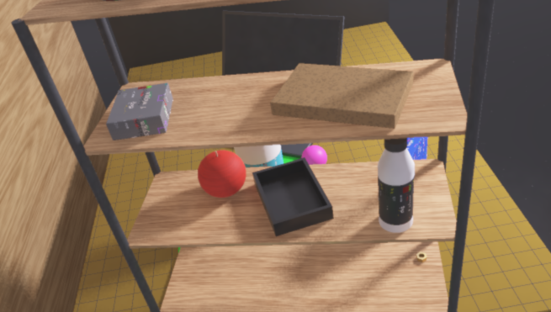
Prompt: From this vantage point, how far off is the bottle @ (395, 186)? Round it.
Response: 69 cm

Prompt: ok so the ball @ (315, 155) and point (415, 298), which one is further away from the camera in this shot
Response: The ball @ (315, 155)

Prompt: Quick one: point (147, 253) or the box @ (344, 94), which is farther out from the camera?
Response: Point (147, 253)

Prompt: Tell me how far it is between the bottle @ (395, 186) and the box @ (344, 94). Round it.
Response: 14 cm

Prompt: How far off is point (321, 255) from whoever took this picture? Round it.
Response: 97 cm

